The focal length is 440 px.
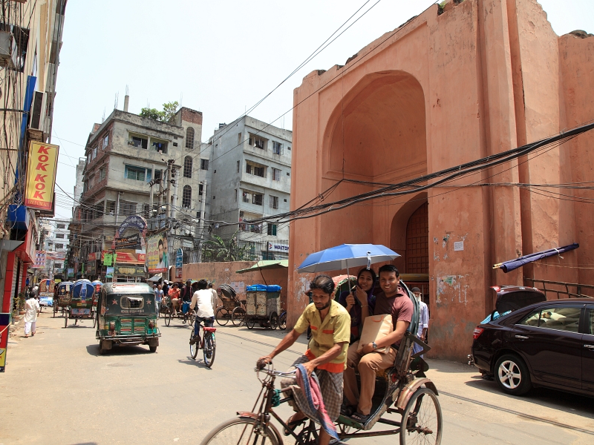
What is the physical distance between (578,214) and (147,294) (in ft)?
39.4

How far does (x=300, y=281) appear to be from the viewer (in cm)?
1729

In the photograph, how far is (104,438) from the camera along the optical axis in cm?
486

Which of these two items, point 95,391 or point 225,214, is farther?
point 225,214

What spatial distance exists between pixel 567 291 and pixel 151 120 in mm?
42823

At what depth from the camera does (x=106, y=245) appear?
4266cm

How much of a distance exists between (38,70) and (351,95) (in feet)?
38.3

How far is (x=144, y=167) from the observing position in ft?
148

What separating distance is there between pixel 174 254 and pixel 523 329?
30.9 m

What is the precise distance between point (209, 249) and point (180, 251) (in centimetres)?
270

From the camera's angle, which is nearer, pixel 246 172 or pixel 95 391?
pixel 95 391

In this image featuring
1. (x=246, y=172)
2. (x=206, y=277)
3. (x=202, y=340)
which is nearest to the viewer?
(x=202, y=340)

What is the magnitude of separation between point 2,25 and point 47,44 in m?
16.4

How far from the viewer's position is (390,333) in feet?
14.1

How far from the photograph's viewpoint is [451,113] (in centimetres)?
1212

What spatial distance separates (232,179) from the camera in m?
46.6

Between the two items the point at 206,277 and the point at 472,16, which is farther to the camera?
the point at 206,277

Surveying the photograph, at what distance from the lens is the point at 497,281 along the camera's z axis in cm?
1063

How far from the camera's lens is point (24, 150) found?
43.6ft

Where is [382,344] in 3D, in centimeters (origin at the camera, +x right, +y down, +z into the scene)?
(79, 113, 411)

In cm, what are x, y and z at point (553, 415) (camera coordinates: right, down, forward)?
(368, 278, 644)

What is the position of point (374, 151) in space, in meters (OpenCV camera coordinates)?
(3.33, -3.05, 19.08)

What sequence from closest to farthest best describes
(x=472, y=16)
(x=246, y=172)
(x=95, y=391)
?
1. (x=95, y=391)
2. (x=472, y=16)
3. (x=246, y=172)
